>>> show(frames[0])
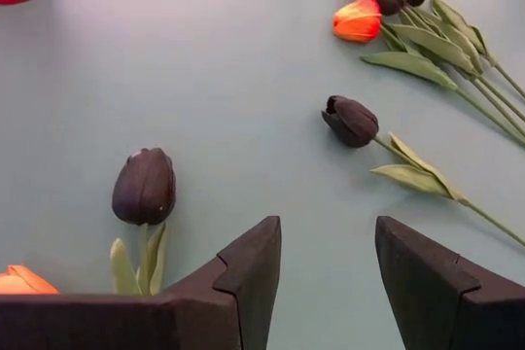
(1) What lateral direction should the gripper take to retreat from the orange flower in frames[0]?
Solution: Left
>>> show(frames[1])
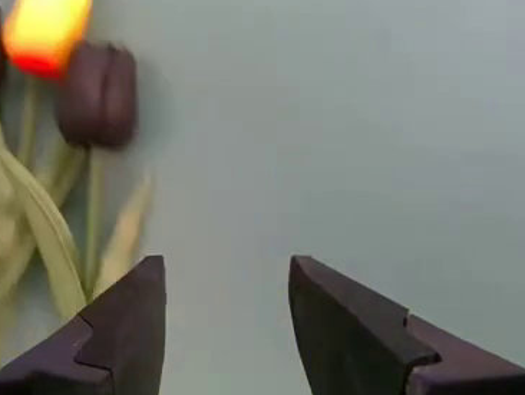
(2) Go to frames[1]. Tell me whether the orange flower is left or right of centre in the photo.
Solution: Left
